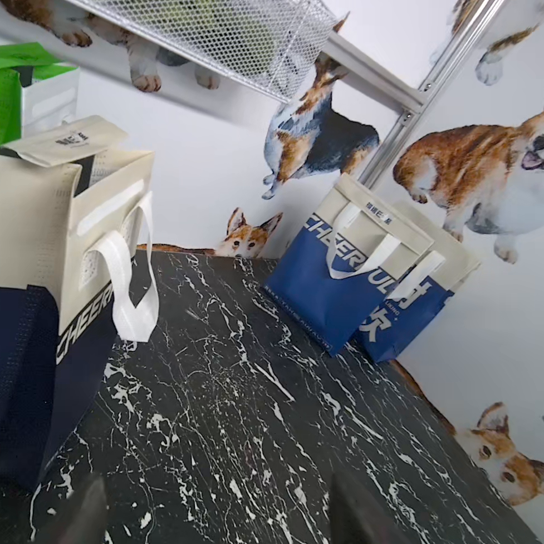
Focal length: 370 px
The approach-axis offset between the TCP and the takeout bag at (x=45, y=278) is 0.155 m.
The lateral offset of the takeout bag at (x=45, y=278) from the gripper fingertips is 0.114 m to the left.
